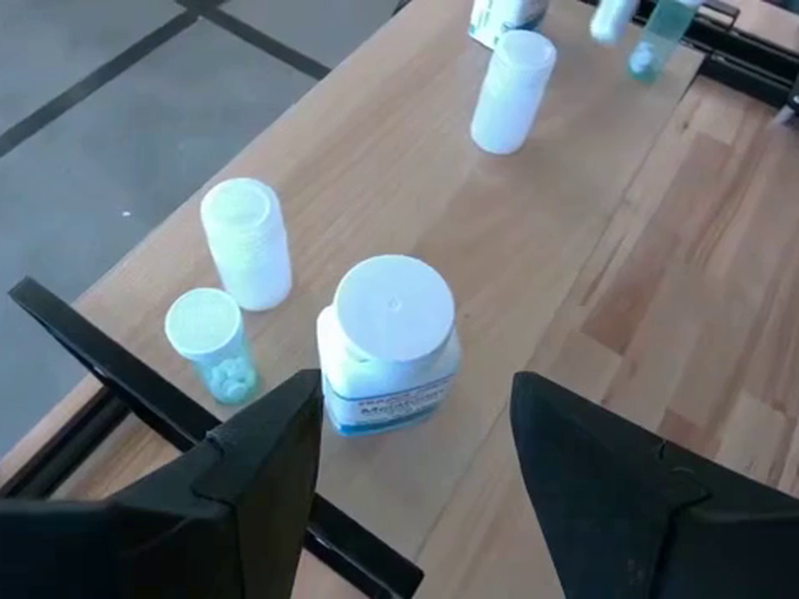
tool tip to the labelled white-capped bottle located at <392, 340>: 6.0 cm.
